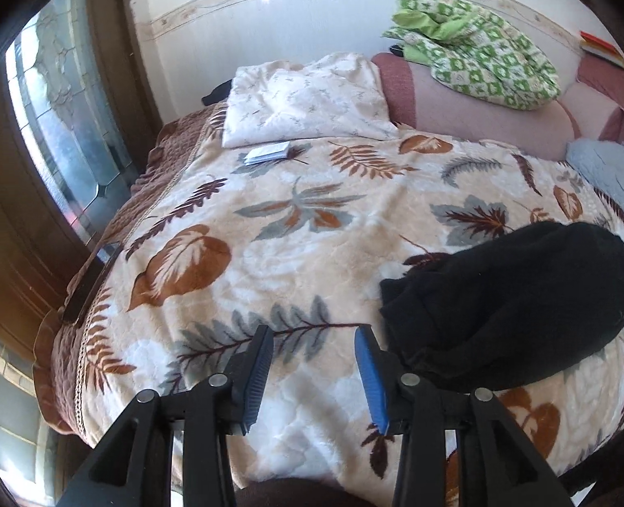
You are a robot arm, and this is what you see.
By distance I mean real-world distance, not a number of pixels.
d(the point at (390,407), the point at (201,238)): 28 centimetres
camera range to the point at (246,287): 25 centimetres
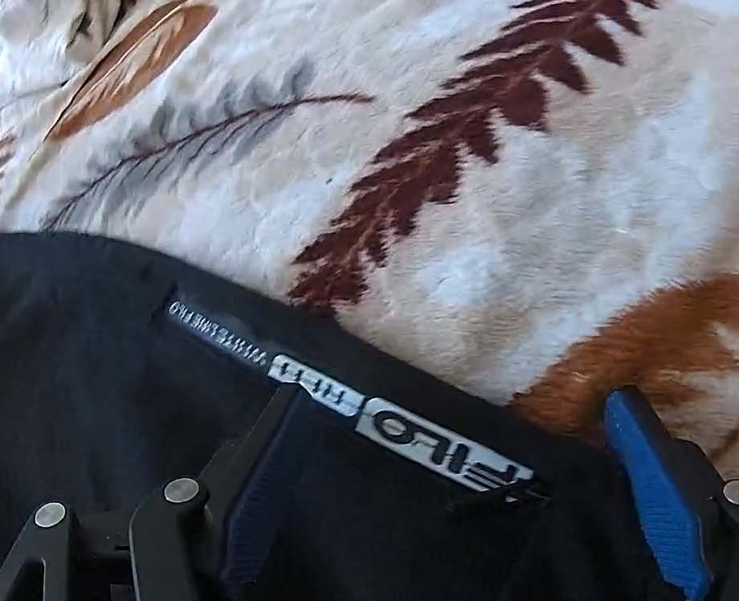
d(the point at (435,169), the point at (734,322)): 10 centimetres
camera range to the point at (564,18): 16 centimetres
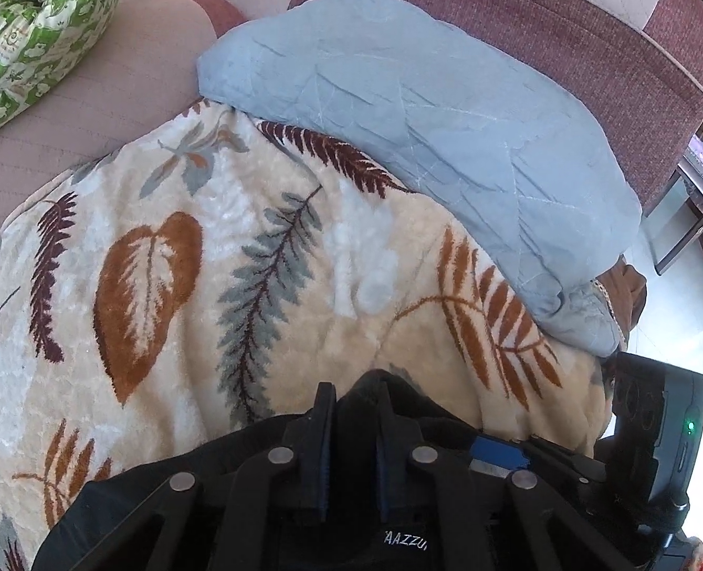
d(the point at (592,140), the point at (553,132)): 10 centimetres
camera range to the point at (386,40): 34 centimetres
